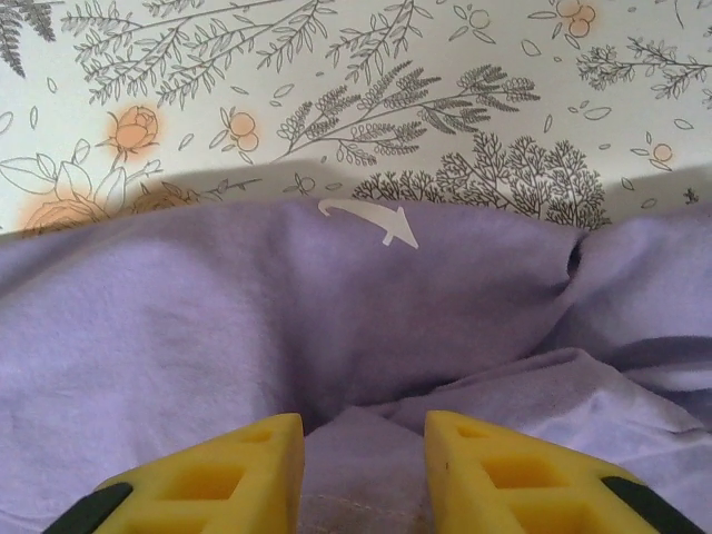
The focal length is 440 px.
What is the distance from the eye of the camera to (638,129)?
179 mm

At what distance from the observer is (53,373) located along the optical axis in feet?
0.51

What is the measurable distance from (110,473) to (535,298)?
174 mm

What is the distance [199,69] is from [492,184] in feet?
0.43

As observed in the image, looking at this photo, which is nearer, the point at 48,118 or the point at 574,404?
the point at 574,404

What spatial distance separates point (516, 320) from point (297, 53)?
141 millimetres

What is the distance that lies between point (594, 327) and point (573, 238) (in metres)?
0.04

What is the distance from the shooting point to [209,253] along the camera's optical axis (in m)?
0.16

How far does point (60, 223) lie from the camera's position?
0.18 metres

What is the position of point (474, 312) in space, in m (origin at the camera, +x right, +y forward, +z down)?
(0.047, 0.177, 0.018)

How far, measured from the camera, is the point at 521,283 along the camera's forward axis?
173 mm

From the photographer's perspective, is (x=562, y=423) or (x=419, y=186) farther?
(x=419, y=186)

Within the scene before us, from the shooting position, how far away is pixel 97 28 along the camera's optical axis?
0.18 m

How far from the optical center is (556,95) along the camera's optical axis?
0.18 m

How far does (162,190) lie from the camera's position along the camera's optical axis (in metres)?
0.18

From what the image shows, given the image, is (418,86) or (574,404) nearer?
(574,404)

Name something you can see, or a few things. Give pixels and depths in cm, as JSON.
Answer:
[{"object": "pale cloth", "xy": [335, 101], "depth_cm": 17.9}]

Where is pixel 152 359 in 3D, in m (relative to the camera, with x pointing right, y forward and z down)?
(-0.073, 0.153, 0.033)
